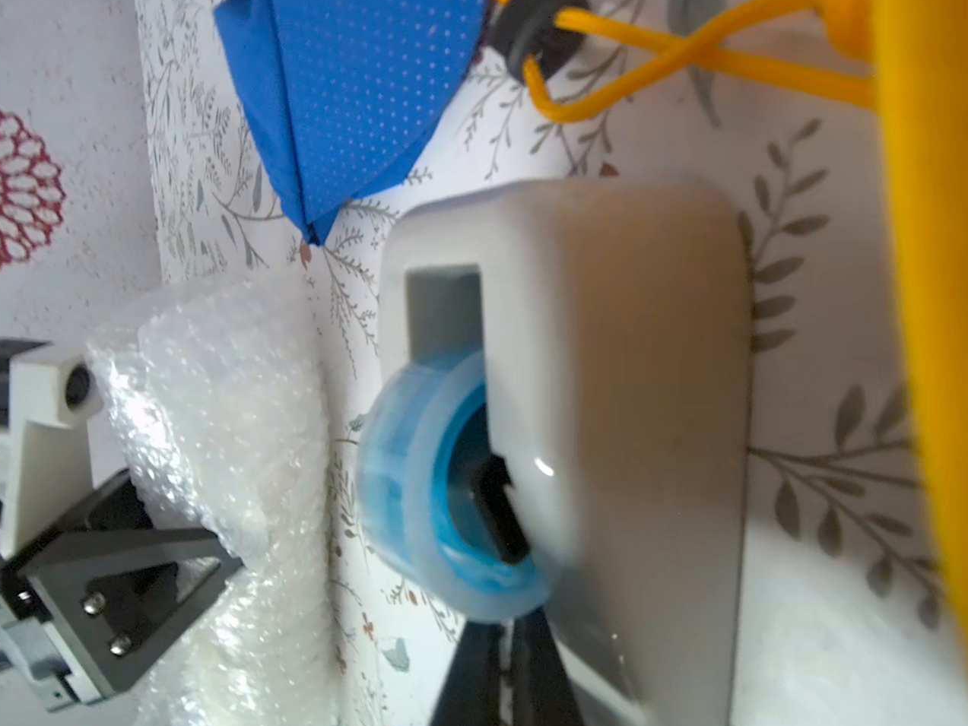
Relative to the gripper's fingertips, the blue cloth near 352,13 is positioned 4.6 cm to the left, 10.2 cm up and 10.8 cm forward.
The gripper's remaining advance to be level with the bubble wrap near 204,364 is 10.3 cm.
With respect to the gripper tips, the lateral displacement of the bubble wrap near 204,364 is 11.3 cm to the left.
